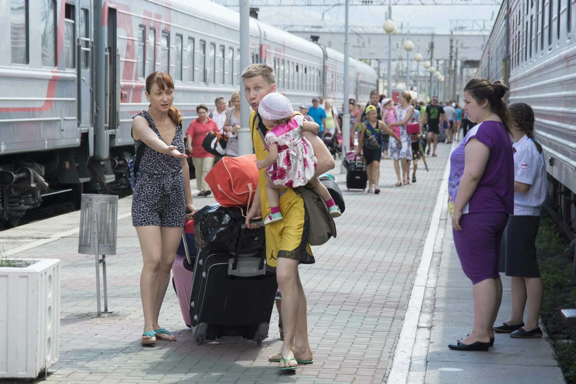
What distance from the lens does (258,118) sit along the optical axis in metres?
10.1

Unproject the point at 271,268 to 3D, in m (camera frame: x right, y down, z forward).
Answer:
(-0.10, 0.47, 9.97)

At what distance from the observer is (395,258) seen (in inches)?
715

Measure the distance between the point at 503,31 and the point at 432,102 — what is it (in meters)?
19.2

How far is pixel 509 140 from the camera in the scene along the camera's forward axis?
10.5 metres

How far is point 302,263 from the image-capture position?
9646mm

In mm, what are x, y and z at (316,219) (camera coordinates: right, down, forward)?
(174, 166, 9782)

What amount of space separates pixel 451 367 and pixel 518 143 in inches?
89.2

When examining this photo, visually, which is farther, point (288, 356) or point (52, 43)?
point (52, 43)

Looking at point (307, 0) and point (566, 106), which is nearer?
point (566, 106)

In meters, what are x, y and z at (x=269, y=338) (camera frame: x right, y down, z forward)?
(-0.13, 1.03, 11.38)

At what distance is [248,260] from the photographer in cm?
1037

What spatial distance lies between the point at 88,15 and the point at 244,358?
48.8ft

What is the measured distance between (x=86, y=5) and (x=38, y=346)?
51.8 feet

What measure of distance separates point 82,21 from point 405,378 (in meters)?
15.5

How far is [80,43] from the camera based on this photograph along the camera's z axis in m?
24.0

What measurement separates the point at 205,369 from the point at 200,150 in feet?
63.4

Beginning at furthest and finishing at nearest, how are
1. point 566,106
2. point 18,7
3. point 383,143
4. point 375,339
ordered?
point 383,143, point 18,7, point 566,106, point 375,339

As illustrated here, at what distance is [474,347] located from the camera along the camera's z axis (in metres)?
10.6

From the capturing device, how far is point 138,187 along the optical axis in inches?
435

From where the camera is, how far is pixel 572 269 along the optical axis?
16.3m

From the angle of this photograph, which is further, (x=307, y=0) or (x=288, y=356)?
(x=307, y=0)

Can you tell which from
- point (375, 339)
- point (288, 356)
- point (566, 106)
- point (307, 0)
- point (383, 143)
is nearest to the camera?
point (288, 356)
